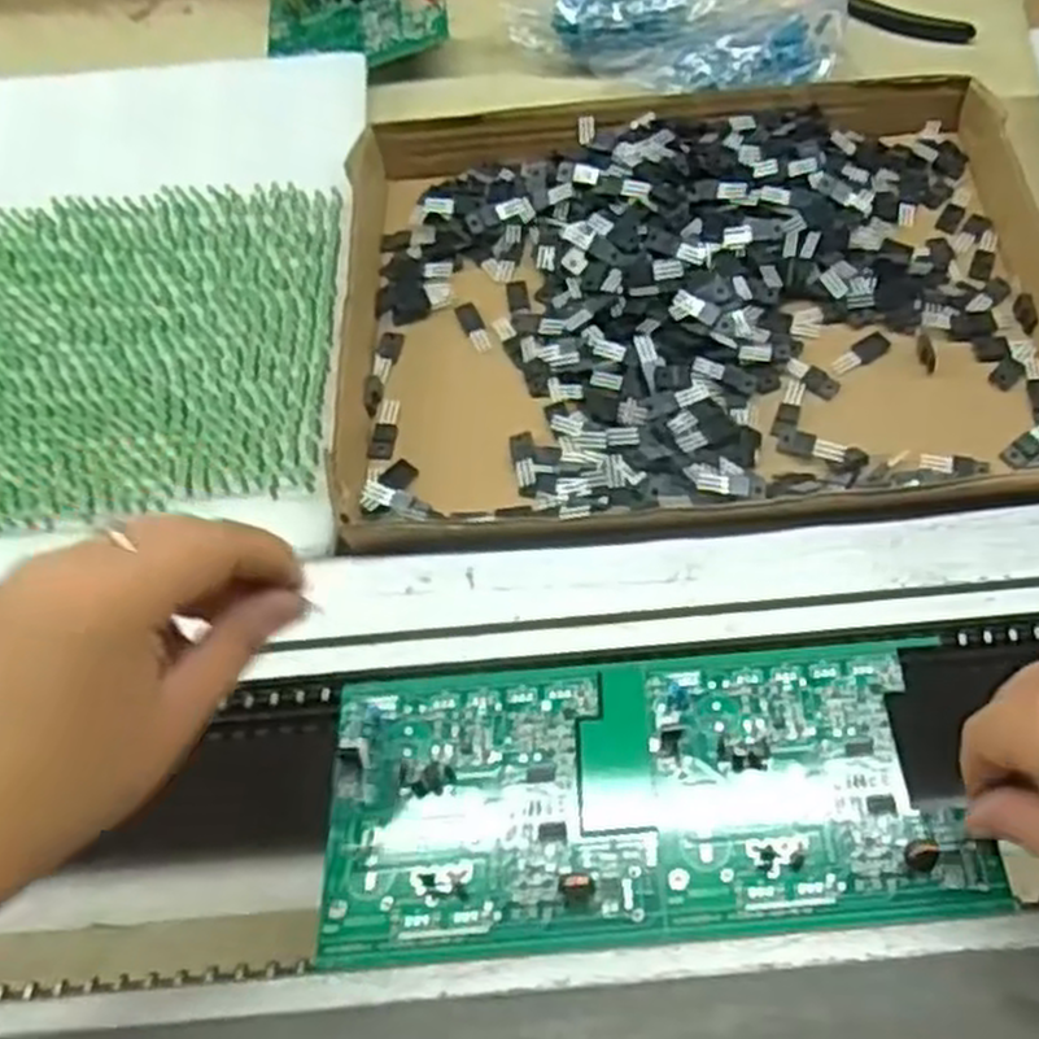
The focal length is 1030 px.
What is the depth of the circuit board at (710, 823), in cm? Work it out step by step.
Edge pixels: (317, 913), (999, 859)
Physical span: about 23.4 cm
Apparent span = sqrt((999 - 317)^2 + (913 - 859)^2) = 684 px
Distance from the camera = focal length * physical span / apparent span = 1030 * 23.4 / 684 = 35.2 cm
